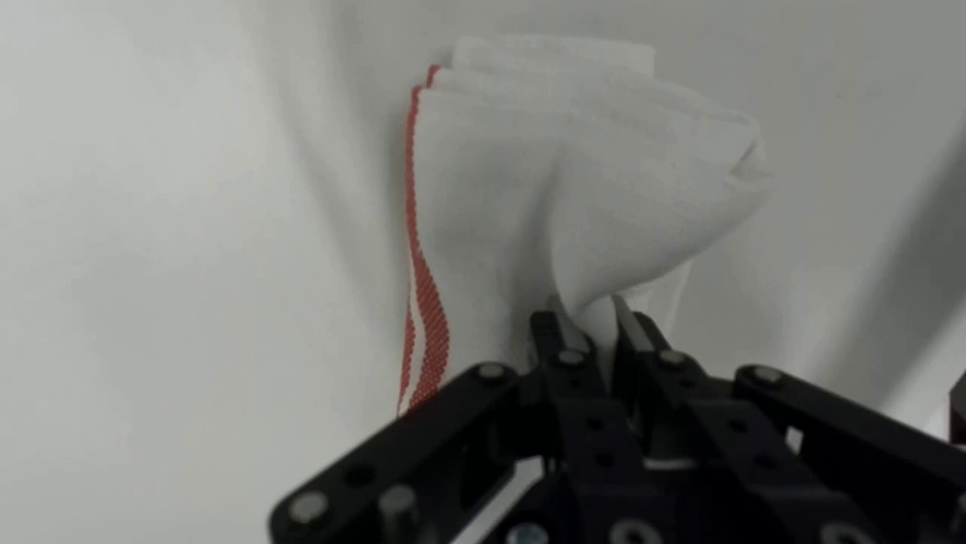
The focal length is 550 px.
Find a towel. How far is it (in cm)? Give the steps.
Position in the image: (585, 171)
Edge pixels: (406, 222), (727, 230)
Size in pixels = √((727 − 406)² + (230 − 222)²) = 321 px
Real size ≈ 9.3 cm
Depth = focal length × real size ÷ size in pixels = 550 × 9.3 ÷ 321 = 15.9 cm
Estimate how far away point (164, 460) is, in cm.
23.7
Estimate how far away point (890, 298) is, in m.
0.17
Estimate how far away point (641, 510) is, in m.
0.07
